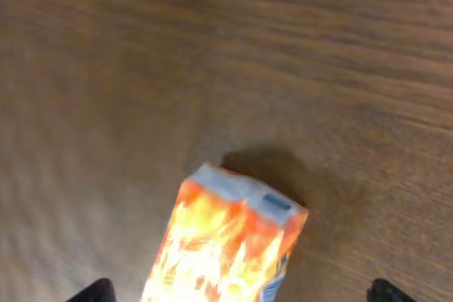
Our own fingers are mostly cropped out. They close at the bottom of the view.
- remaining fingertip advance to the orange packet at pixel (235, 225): 45 mm
